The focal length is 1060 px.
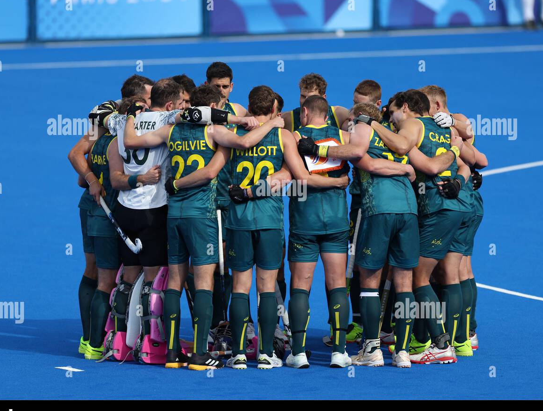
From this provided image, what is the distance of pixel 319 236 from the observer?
9.64 meters

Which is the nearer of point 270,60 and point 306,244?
point 306,244

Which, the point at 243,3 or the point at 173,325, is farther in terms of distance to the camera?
the point at 243,3

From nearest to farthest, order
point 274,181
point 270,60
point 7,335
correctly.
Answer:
point 274,181, point 7,335, point 270,60

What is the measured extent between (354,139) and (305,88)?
106 cm

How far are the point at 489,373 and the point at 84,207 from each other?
13.7ft

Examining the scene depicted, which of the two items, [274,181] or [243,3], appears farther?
[243,3]

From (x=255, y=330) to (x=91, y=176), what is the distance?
2431 millimetres

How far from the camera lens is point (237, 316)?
9561mm

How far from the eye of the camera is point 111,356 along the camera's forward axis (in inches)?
399

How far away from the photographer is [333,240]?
966 cm

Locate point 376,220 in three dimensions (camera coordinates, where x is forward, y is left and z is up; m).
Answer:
(9.56, -0.95, -0.14)

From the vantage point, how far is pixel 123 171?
9.86m

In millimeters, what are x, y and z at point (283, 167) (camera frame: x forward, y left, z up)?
(9587, -113, 348)

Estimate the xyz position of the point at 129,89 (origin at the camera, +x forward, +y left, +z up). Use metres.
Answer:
(10.39, 1.39, 1.14)

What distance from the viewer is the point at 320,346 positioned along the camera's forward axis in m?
10.7

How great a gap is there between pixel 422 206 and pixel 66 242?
712 cm

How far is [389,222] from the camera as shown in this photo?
9.55 meters

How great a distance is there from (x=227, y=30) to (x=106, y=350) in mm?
17029

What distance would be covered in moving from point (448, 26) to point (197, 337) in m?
17.9

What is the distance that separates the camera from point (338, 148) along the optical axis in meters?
9.47

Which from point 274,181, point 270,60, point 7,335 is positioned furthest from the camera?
point 270,60

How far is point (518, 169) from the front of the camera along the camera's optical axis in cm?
1853
